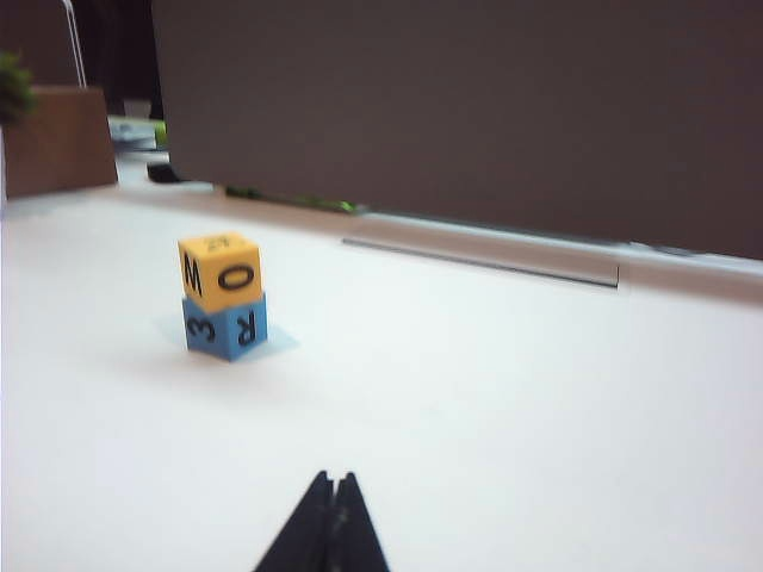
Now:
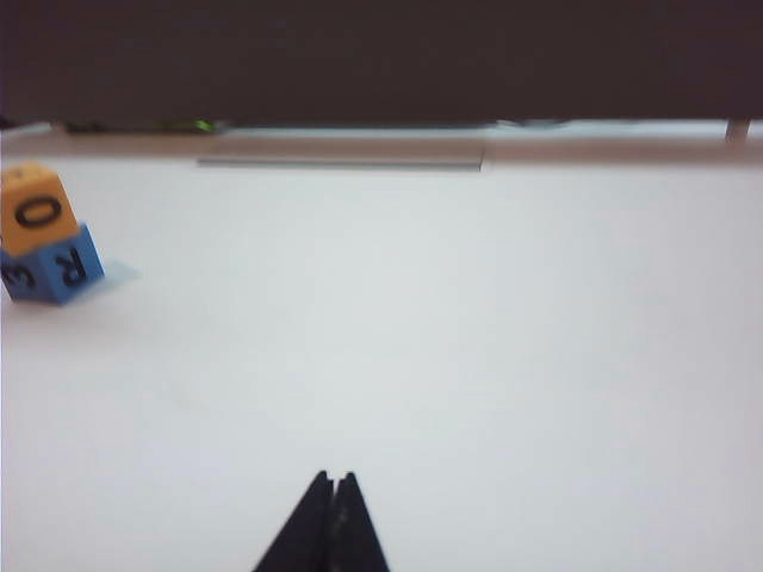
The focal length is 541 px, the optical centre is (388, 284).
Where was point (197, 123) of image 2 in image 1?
[341, 203]
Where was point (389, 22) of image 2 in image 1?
[541, 140]
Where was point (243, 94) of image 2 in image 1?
[390, 185]
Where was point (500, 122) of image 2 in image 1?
[633, 243]
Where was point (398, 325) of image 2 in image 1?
[551, 442]
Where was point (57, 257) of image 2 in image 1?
[239, 319]
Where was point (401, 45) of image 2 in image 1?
[549, 162]
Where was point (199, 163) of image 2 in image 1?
[343, 242]
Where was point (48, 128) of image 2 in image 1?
[210, 188]
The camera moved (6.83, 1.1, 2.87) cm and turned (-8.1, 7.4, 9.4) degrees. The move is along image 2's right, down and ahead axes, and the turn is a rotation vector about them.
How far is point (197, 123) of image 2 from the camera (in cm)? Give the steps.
In image 1: (341, 203)
Lens distortion: small
Corrected for the turn = (341, 203) rotated by (8.1, -7.4, -9.4) degrees = (247, 135)
Shift in x = 247 - 197 = 50 px
Pixels from centre = 247 - 388 = -141 px
Depth = (focal length * move right - pixels from centre * move ahead) / shift = (541 * 6.83 - (-141) * 2.87) / 50 = (3695.03 - (-404.67)) / 50 = 4099.7 / 50 = 82.0 cm
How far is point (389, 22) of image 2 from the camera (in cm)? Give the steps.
In image 1: (541, 140)
Lens distortion: small
Corrected for the turn = (541, 140) rotated by (8.1, -7.4, -9.4) degrees = (442, 41)
Shift in x = 442 - 389 = 53 px
Pixels from centre = 442 - 388 = 54 px
Depth = (focal length * move right - pixels from centre * move ahead) / shift = (541 * 6.83 - 54 * 2.87) / 53 = (3695.03 - 154.98) / 53 = 3540.05 / 53 = 66.8 cm
